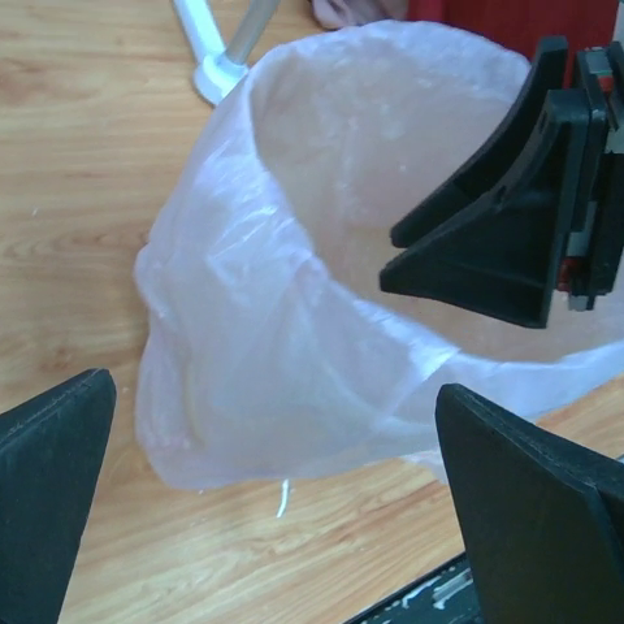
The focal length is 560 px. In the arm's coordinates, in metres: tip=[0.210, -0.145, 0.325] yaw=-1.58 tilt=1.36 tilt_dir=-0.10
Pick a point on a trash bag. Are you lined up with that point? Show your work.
Trash bag: at (300, 363)
Going straight down, the gripper lands at: (102, 520)
Offset right in the picture ≈ 0.039 m
Offset up in the picture ≈ 0.037 m
Picture right, in the arm's axes = (cos(yaw), sin(yaw)) = (cos(-1.58), sin(-1.58)) = (-0.009, -1.000)
Picture up, in the arm's axes = (-sin(yaw), cos(yaw)) = (1.000, -0.009)
Move = offset right × picture right + offset up × picture up = 0.039 × (-0.009, -1.000) + 0.037 × (1.000, -0.009) = (0.037, -0.039) m
Goal = tip + move = (0.210, -0.145) + (0.037, -0.039) = (0.247, -0.184) m
Distance to move = √(0.037² + (-0.039)²) = 0.054 m
Lined up (within 0.02 m)? 0.054 ≥ 0.02, so no
